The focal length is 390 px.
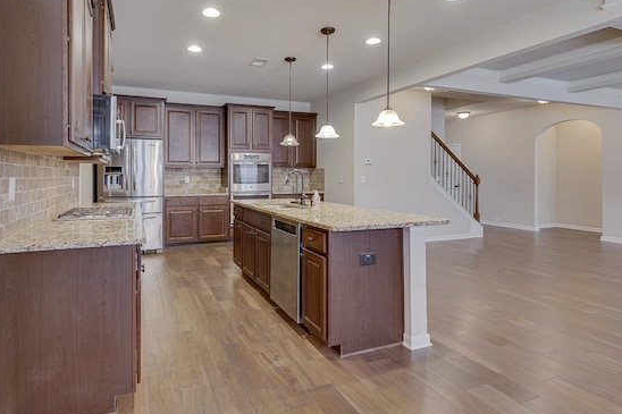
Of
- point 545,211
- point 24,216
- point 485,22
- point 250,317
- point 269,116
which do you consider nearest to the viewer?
point 24,216

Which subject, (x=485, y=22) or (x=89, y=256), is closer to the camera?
(x=89, y=256)

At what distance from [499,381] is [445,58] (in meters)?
3.69

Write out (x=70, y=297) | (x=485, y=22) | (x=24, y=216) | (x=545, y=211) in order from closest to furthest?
(x=70, y=297) < (x=24, y=216) < (x=485, y=22) < (x=545, y=211)

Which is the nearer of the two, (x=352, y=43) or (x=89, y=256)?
(x=89, y=256)

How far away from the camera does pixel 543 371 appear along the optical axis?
7.79 ft

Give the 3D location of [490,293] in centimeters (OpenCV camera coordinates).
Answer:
(181, 87, 400)

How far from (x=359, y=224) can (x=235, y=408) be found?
49.6 inches

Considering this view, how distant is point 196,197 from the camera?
651cm

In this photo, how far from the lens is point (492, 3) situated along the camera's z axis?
136 inches

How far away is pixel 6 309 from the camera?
1671mm

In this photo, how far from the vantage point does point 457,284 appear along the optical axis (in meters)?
4.32

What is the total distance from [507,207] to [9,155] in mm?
9441

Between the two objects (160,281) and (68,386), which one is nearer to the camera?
(68,386)

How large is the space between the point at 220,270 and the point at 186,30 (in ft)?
9.07

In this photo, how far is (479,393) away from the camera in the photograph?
6.98 feet

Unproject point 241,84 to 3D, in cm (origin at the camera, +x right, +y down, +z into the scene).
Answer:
(-114, -199, 631)

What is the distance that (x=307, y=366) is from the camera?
2.41 meters

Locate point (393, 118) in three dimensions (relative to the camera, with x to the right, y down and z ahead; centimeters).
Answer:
(72, -78, 345)

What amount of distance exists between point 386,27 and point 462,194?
5.17 meters

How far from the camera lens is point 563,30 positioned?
138 inches

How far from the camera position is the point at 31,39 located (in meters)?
1.67

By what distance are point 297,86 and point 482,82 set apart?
2.82 meters
